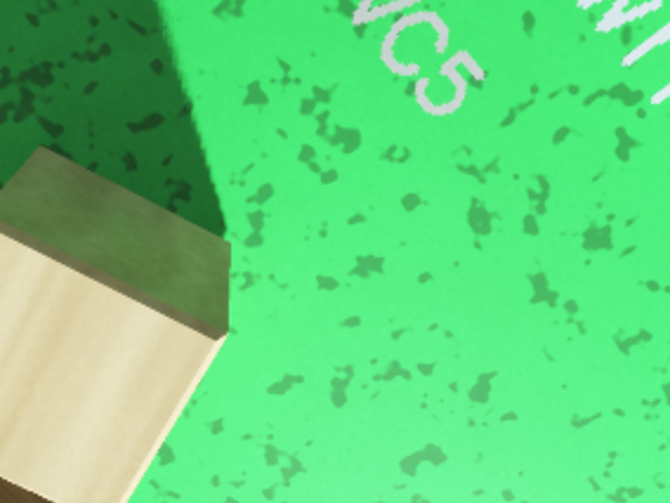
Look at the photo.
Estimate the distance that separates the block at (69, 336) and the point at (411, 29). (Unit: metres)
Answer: 0.075 m
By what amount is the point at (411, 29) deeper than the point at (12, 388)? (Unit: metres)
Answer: 0.025 m
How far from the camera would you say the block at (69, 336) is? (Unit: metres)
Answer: 0.118 m
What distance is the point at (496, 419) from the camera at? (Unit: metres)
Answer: 0.174 m
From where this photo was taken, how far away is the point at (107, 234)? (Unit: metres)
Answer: 0.127 m
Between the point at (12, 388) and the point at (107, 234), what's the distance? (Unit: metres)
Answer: 0.026 m
